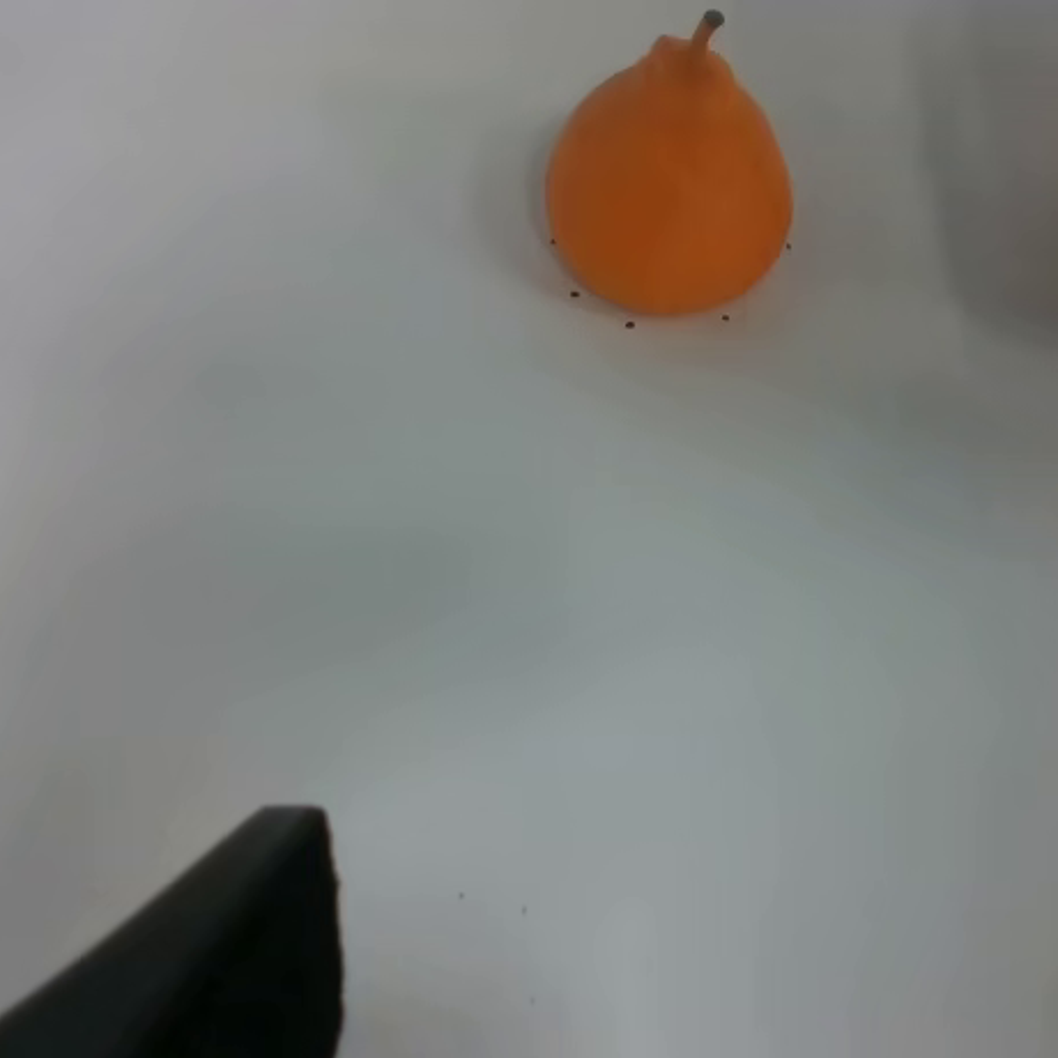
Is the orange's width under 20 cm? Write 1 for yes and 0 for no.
1
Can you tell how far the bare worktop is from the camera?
42.4 cm
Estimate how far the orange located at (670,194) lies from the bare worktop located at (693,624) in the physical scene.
13.8 cm
